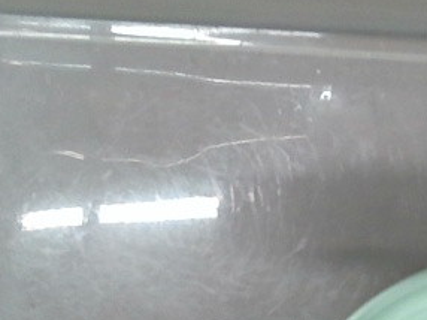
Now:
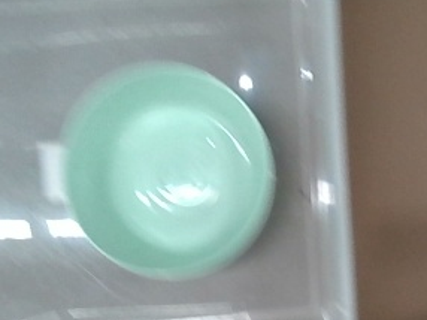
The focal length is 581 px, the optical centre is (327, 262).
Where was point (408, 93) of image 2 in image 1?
out of view
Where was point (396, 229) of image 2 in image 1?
out of view
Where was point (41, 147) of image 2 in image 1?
out of view
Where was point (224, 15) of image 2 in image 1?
out of view
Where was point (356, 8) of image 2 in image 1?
out of view
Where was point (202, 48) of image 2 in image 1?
out of view
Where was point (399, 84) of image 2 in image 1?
out of view
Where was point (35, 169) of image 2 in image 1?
out of view
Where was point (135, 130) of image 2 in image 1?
out of view
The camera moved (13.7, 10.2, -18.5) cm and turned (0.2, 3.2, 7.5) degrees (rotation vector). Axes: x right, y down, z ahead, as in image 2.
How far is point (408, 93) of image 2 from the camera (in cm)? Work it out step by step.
Match in image 1: out of view, so can't triangulate
Depth: about 38.0 cm
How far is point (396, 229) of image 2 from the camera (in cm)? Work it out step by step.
Match in image 1: out of view, so can't triangulate
Depth: about 38.6 cm
